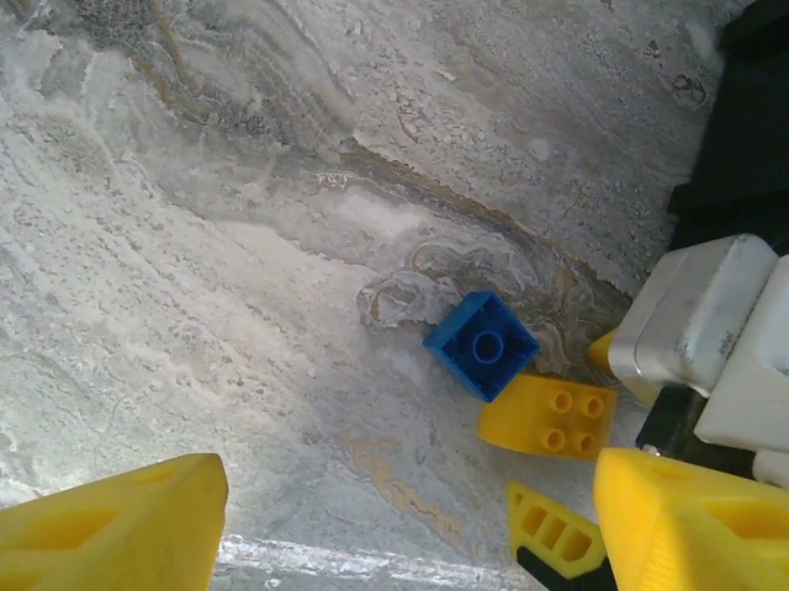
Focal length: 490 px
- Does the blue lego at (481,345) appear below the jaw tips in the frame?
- No.
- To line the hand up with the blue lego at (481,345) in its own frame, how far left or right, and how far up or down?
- Right: 3.0 cm, then down: 3.0 cm.
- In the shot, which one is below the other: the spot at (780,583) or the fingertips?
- The spot at (780,583).
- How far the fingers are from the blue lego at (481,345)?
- 10.7 cm.
